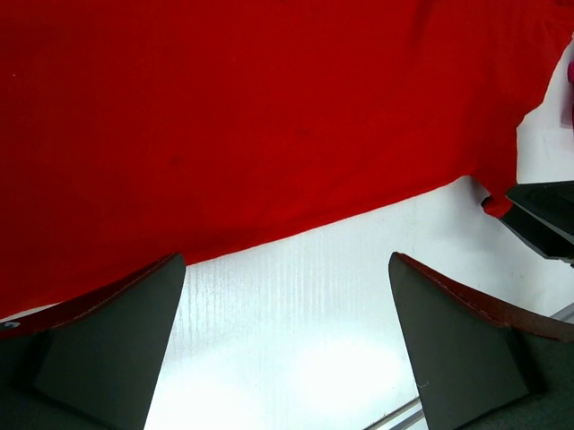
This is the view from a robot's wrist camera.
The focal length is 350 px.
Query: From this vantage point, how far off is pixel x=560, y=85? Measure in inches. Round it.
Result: 18
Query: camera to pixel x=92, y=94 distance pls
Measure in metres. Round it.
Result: 0.15
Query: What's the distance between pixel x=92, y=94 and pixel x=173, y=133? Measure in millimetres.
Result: 38
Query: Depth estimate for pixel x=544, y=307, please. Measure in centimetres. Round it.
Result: 50
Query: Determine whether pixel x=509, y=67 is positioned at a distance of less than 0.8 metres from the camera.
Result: yep
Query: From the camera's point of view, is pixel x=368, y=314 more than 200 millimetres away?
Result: yep
